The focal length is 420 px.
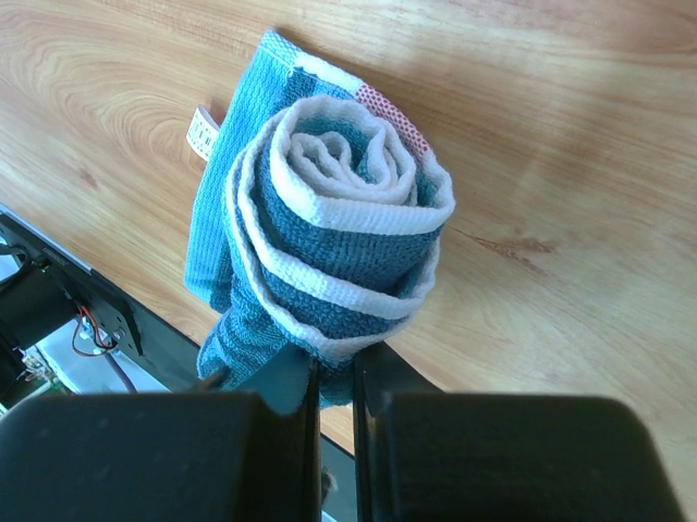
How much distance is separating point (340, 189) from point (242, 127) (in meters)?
0.067

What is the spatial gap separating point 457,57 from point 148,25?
123 millimetres

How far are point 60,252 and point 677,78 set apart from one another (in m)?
0.448

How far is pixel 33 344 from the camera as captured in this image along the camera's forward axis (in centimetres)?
37.4

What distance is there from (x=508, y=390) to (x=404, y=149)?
4.24 inches

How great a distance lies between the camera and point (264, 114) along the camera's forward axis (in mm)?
136

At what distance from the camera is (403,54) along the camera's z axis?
112 mm

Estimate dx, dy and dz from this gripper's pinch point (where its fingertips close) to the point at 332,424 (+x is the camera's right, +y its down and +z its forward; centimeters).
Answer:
(-0.6, 8.4, 11.7)

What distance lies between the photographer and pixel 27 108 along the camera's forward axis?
0.259 meters

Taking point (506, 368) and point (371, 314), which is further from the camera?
point (506, 368)

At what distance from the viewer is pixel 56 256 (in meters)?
0.384

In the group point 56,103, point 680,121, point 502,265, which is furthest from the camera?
point 56,103

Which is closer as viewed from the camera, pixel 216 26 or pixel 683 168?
pixel 683 168

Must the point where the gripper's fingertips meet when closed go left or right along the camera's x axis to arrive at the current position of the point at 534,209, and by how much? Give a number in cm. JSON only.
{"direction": "right", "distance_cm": 5.4}

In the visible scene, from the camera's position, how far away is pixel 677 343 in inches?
4.46

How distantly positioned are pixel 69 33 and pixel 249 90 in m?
0.122

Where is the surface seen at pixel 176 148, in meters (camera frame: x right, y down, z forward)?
(-0.077, -0.051, 0.194)

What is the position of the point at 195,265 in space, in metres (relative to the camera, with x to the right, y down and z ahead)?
(-0.062, 0.003, 0.178)

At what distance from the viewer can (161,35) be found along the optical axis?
0.159 meters

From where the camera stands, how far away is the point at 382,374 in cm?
8.7

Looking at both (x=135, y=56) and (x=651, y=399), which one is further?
(x=135, y=56)

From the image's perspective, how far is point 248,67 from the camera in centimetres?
13.2

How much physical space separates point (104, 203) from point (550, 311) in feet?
0.885

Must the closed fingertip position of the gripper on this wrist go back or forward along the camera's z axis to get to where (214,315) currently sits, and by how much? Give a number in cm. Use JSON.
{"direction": "forward", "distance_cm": 12.5}

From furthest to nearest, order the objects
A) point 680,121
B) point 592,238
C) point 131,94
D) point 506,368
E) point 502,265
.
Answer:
point 131,94 → point 506,368 → point 502,265 → point 592,238 → point 680,121

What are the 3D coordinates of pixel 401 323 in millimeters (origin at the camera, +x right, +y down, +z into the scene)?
(14, 15, 101)

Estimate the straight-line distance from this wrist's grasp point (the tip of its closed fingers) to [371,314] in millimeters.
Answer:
54
